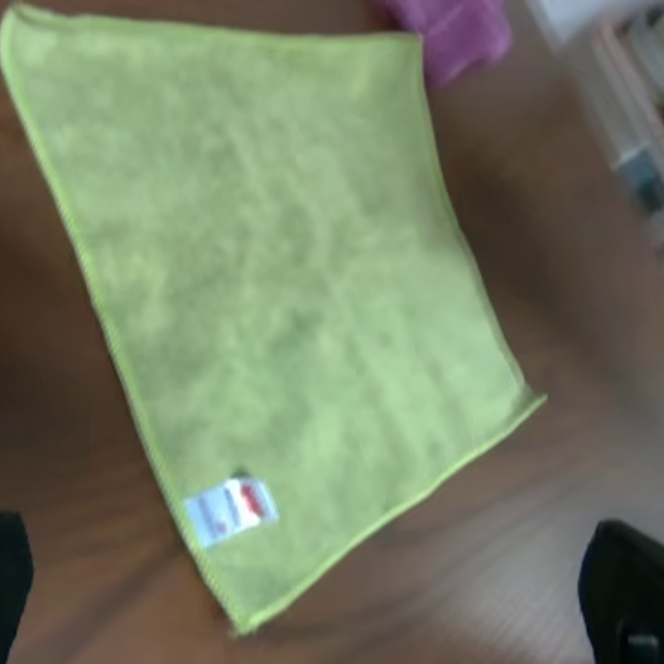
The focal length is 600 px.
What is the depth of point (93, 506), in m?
0.226
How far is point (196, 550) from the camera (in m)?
0.244
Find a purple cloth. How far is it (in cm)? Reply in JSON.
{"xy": [463, 26], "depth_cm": 50.8}
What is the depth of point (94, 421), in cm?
23.8
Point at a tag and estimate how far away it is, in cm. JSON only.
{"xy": [233, 506], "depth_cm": 26.3}
